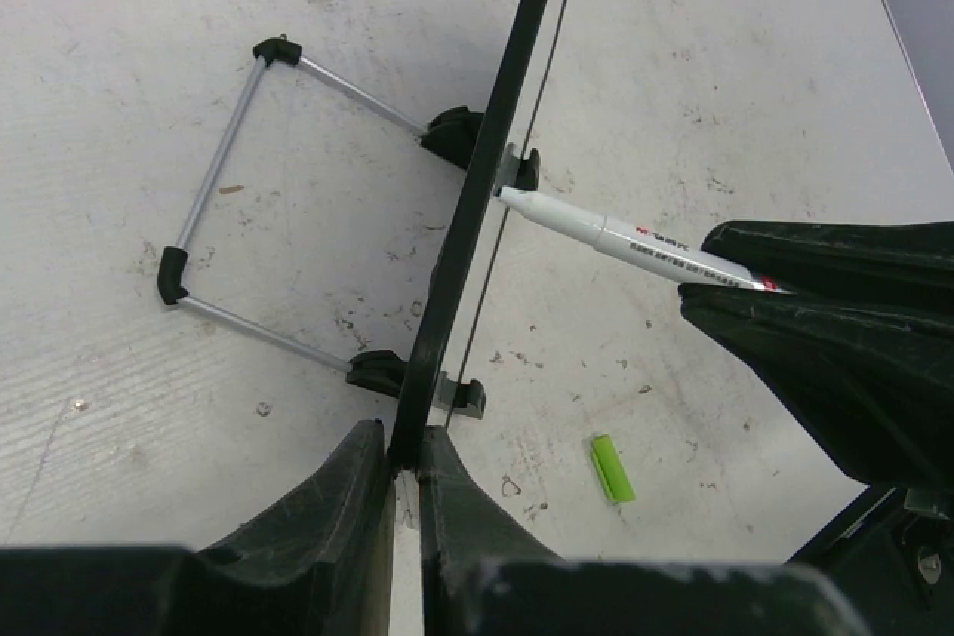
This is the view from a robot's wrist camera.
> whats the distance to the green marker cap from the gripper fingers
A rough figure will do.
approx. 26 centimeters
